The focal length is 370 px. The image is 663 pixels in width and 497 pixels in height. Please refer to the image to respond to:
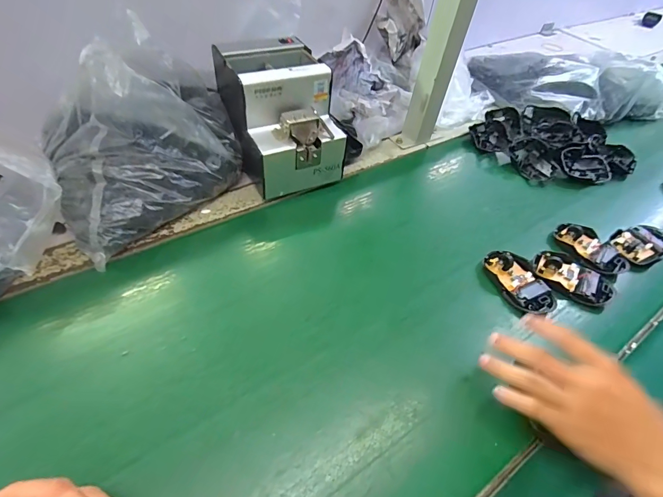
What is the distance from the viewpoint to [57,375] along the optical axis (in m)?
0.341

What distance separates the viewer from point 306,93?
19.44 inches

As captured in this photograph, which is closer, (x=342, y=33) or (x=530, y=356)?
(x=530, y=356)

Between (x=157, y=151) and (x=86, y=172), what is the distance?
0.082m

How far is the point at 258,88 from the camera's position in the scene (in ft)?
1.501

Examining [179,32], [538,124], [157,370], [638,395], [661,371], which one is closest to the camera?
[638,395]

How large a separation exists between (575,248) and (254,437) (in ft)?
1.536

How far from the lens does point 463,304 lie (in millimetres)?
432

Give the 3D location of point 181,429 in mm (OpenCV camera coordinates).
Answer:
(-132, 160, 325)

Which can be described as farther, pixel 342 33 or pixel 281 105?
pixel 342 33

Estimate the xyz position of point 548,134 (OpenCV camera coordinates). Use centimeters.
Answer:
(40.0, -21.1, 68.0)

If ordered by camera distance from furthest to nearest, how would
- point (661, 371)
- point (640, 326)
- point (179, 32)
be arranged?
1. point (179, 32)
2. point (640, 326)
3. point (661, 371)

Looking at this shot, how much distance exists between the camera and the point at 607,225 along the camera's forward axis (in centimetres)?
55.2

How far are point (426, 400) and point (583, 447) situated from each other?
12.7 centimetres

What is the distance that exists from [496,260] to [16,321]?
541 millimetres

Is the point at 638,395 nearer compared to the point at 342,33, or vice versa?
the point at 638,395

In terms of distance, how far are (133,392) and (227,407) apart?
0.288 feet

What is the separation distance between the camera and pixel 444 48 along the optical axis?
0.530 m

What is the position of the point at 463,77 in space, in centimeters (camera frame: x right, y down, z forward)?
(23.8, -30.9, 66.6)

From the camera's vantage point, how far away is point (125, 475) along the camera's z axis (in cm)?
29.8

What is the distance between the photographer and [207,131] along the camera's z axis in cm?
47.2

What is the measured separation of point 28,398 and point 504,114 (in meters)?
0.828

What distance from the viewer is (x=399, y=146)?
2.098ft
